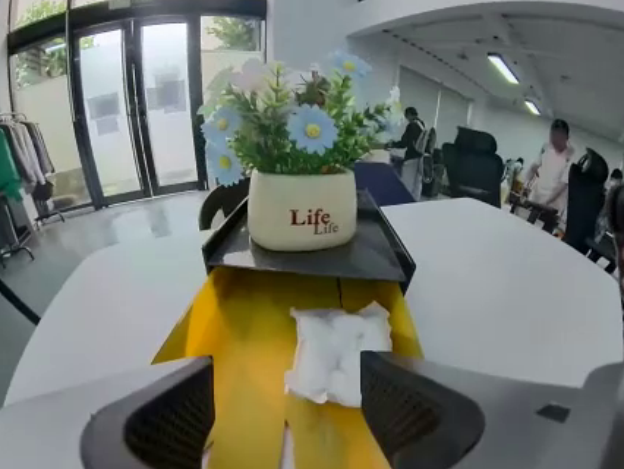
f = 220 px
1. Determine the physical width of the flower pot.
7.4 cm
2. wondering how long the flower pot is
11.2 cm
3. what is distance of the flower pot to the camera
20.2 cm
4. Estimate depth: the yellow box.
17.0 cm
